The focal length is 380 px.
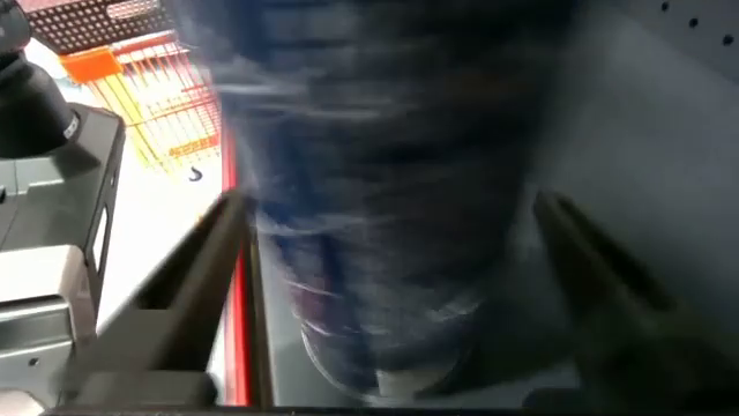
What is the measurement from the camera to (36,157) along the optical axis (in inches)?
14.34

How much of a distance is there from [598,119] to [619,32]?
105 millimetres

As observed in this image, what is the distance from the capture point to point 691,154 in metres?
0.233

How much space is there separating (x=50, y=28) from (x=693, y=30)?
0.776 m

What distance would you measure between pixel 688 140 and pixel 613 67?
0.309 ft

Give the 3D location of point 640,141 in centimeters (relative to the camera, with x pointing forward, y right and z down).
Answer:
(24.6, 17.7, -4.3)

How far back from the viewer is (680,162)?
230 mm

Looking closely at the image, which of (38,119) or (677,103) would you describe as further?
(38,119)

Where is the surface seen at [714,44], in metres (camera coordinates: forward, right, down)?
(0.247, 0.226, -0.106)

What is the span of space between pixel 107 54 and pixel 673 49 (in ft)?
2.431

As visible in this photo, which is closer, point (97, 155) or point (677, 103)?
point (677, 103)

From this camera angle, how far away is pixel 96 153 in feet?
1.280

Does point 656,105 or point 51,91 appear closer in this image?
point 656,105

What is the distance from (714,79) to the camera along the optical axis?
0.250 metres

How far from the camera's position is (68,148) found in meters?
0.379

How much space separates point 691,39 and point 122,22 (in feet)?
2.320

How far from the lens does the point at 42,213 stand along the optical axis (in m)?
0.341

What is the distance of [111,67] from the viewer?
0.628m

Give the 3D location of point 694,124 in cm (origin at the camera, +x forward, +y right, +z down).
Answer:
(25.0, 21.7, -5.5)

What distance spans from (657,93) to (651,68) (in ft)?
0.090

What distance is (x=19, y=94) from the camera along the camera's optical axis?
34.2 centimetres
